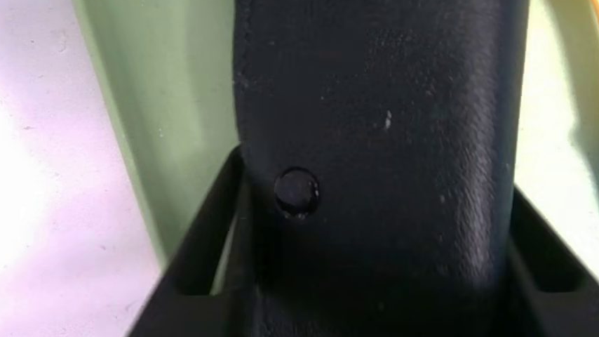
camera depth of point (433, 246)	8 cm
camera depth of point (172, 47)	12 cm
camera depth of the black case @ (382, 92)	8 cm
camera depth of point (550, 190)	12 cm
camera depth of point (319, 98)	8 cm
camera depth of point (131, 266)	13 cm
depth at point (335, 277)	8 cm
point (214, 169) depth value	13 cm
